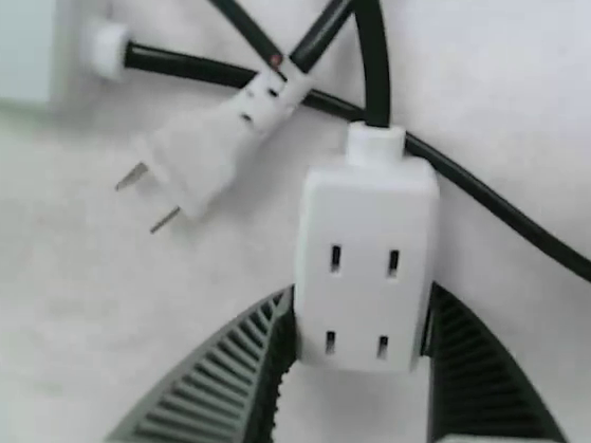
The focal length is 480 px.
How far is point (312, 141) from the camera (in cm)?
10.7
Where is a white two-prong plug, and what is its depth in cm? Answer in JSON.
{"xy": [196, 157], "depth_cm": 10.3}
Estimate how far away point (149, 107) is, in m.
0.103
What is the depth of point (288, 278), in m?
0.121
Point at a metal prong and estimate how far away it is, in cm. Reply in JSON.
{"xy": [172, 215], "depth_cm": 11.3}
